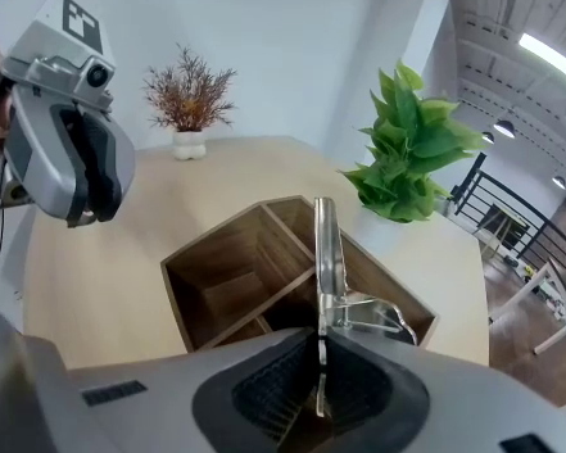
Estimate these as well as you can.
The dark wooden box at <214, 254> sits 20.3 cm from the camera.
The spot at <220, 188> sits 43.7 cm from the camera.
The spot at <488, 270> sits 163.3 cm from the camera.
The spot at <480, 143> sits 12.6 cm from the camera.
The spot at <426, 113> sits 17.0 cm from the camera.
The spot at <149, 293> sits 21.8 cm from the camera.
